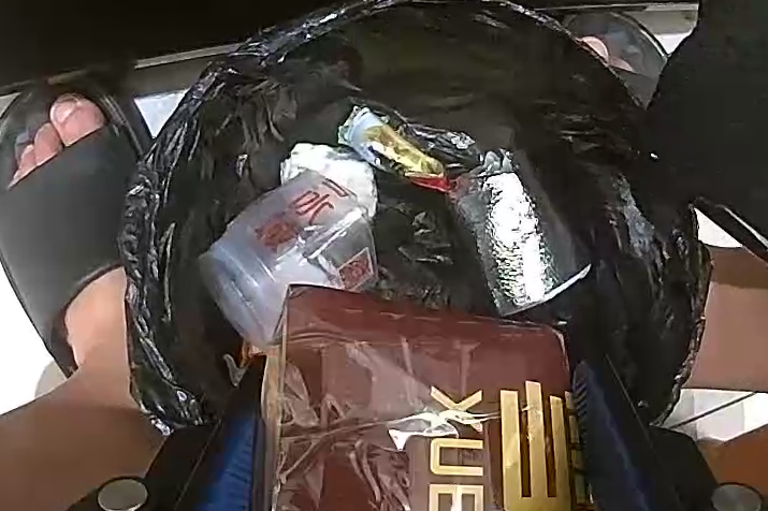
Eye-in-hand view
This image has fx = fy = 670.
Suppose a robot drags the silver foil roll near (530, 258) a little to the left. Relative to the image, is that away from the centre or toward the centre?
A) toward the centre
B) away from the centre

A)

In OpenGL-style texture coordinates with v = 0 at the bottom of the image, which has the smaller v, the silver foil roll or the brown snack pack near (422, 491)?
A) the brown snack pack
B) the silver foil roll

A)

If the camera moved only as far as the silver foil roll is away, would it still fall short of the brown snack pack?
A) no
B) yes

A)

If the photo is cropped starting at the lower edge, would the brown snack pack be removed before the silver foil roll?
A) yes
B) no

A)

